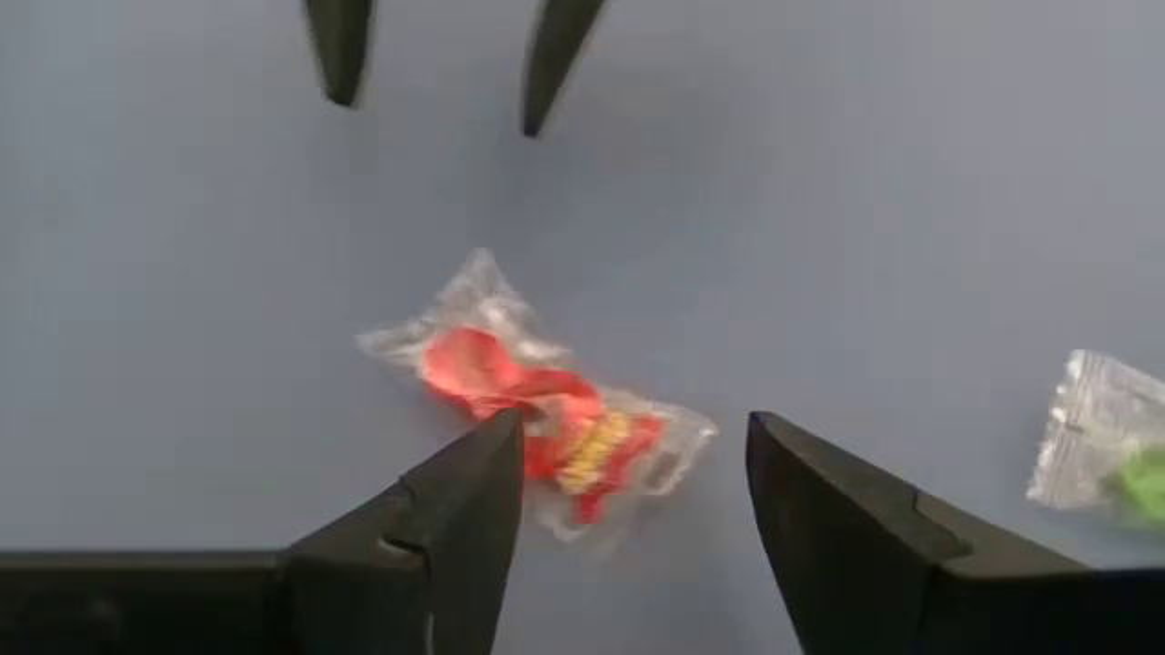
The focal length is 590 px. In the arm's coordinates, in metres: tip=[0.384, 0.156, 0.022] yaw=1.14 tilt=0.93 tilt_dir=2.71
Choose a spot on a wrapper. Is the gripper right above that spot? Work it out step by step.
Wrapper: at (612, 443)
Going straight down, the gripper lands at: (635, 472)
Gap right in the image ≈ -0.005 m
Gap up in the image ≈ 0.006 m
Image right, in the arm's axes = (cos(yaw), sin(yaw)) = (cos(1.14), sin(1.14)) = (0.418, 0.909)
Image up, in the arm's axes = (-sin(yaw), cos(yaw)) = (-0.909, 0.418)
Move = gap right * image right + gap up * image up = -0.005 * (0.418, 0.909) + 0.006 * (-0.909, 0.418) = (-0.008, -0.002) m
Target = tip + move = (0.384, 0.156) + (-0.008, -0.002) = (0.376, 0.154) m
Length of the move = sqrt((-0.008)^2 + (-0.002)^2) = 0.008 m
Lined up (within 0.02 m)? 0.008 < 0.02, so yes
